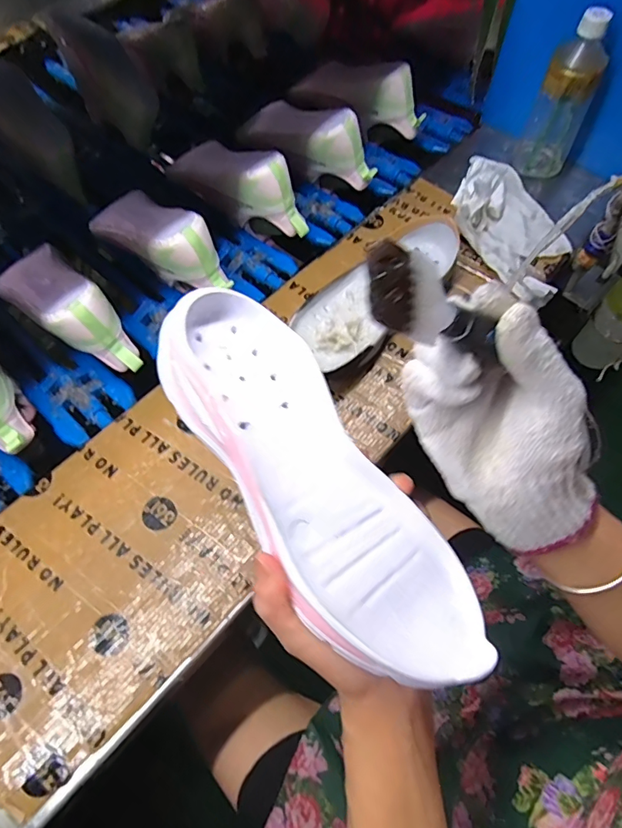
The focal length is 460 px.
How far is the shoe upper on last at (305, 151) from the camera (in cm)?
68.1
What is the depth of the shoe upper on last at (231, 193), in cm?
63.9
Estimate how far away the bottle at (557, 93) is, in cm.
55.3
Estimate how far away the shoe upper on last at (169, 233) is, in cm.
57.3
